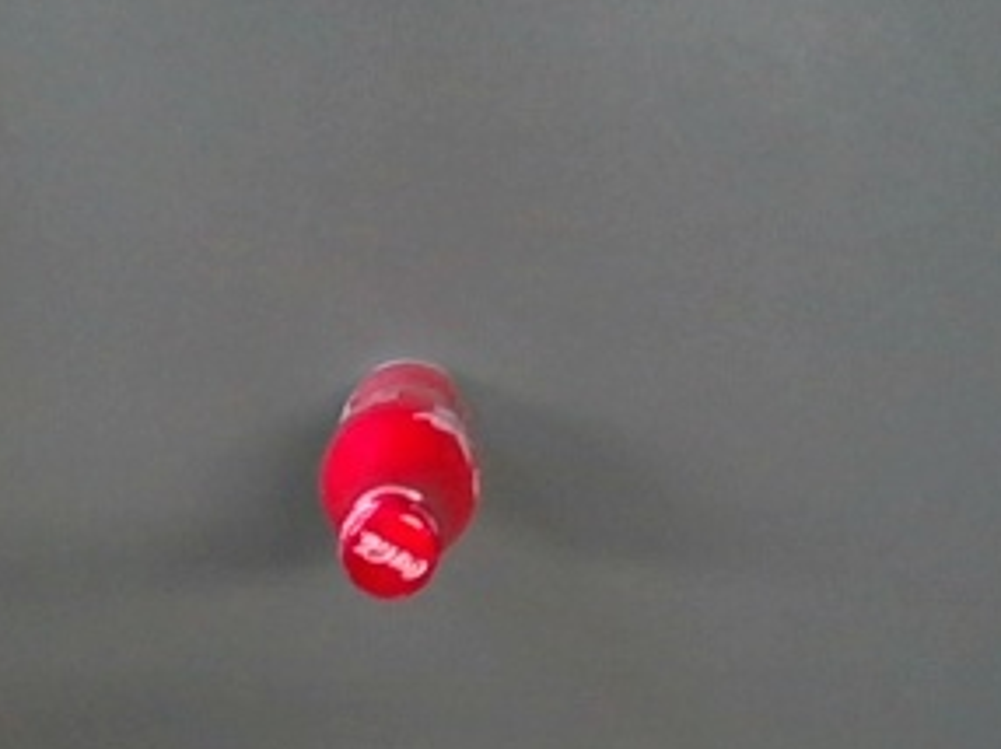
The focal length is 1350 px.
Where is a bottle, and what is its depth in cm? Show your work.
Pixel: (400, 484)
Edges: (323, 479), (477, 479)
Span in pixels = 477 - 323 = 154 px
Real span ≈ 4.7 cm
Depth = focal length * real span / span in pixels = 1350 * 4.7 / 154 = 41.2 cm
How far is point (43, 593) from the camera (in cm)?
55.7
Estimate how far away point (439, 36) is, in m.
0.517
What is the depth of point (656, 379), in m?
0.543
